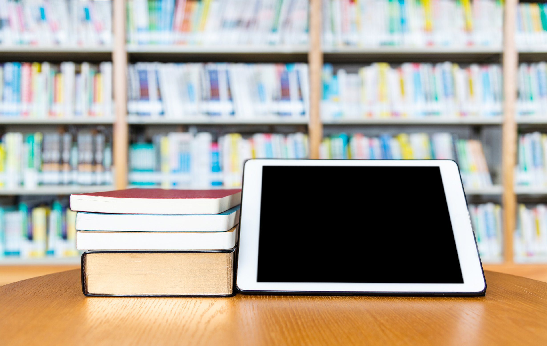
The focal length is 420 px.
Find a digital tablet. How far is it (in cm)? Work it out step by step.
Pixel: (356, 229)
Edges: (240, 222), (474, 238)
Apparent size = √((474 − 240)² + (238 − 222)²) = 235 px
Physical size ≈ 23.8 cm
Distance from the camera = focal length × physical size ÷ apparent size = 420 × 23.8 ÷ 235 = 42.5 cm
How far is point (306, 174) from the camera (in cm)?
45.0
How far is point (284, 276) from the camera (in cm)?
40.9
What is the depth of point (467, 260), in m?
0.41
